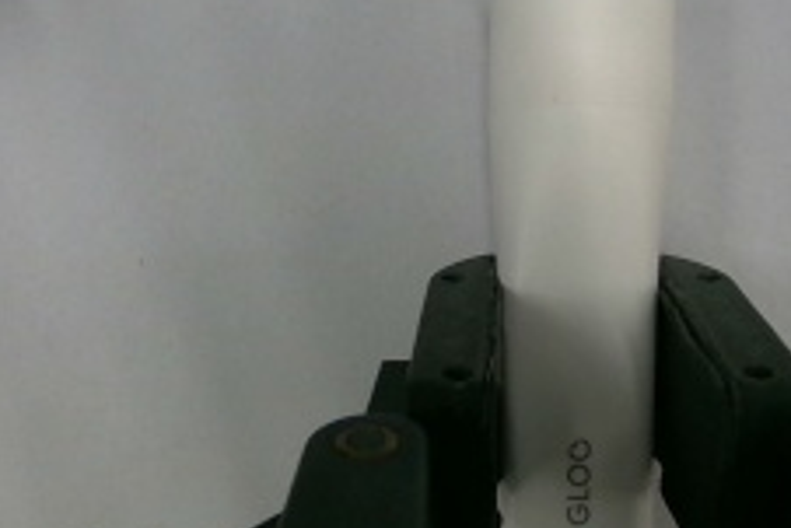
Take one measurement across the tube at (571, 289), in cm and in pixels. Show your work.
Physical size: about 1.7 cm
Edges: (505, 287), (652, 293)
Size in the image = sqrt((652 - 505)^2 + (293 - 287)^2) = 147 px
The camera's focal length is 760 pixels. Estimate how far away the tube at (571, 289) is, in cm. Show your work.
Depth = focal length * physical size / size in the image = 760 * 1.7 / 147 = 8.8 cm
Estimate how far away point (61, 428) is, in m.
0.117
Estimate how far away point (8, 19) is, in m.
0.119
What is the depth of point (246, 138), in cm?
11.6
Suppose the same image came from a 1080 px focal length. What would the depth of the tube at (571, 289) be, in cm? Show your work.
Depth = focal length * physical size / size in the image = 1080 * 1.7 / 147 = 12.5 cm
